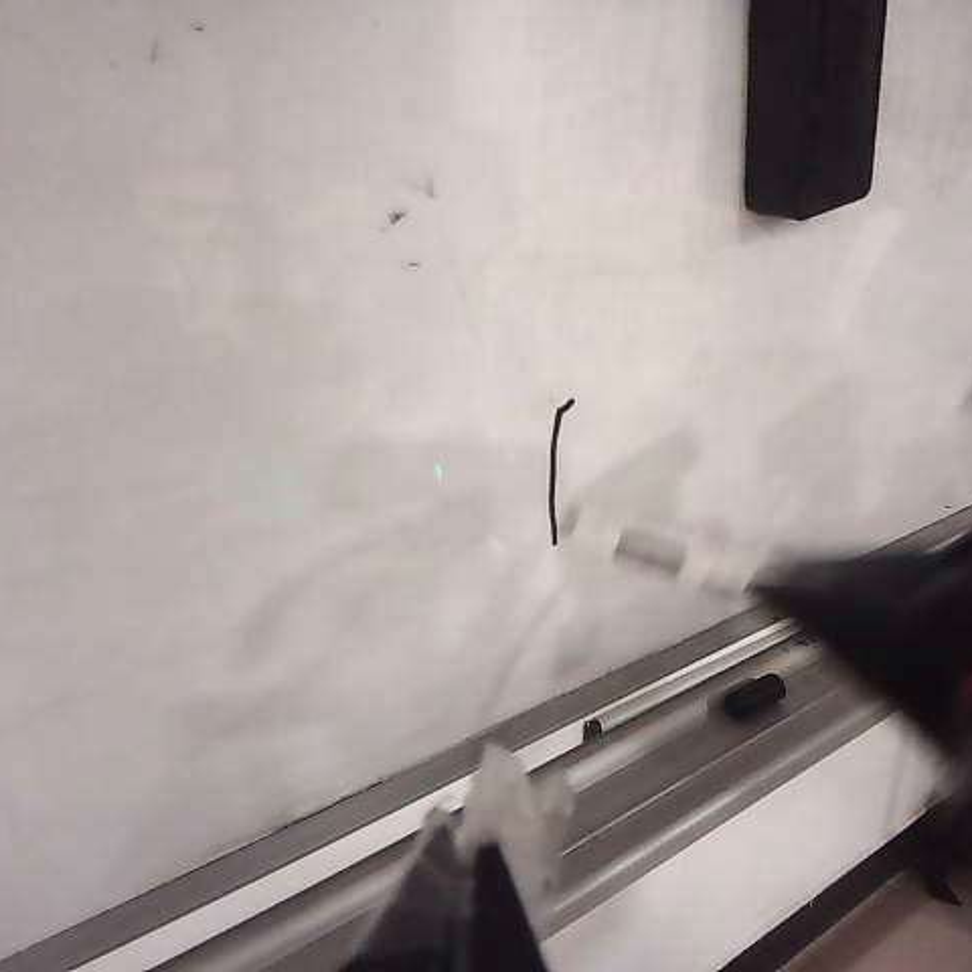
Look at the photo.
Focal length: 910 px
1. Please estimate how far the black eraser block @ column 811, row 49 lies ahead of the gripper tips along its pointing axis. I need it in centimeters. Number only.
22.1
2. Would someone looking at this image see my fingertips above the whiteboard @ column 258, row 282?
no
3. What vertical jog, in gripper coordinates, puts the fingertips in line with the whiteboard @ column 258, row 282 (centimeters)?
up by 10.7
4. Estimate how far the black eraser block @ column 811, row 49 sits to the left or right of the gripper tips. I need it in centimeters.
right by 10.6
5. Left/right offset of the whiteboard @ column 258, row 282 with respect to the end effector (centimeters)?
left by 7.0
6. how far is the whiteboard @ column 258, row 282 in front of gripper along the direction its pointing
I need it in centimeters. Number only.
10.8
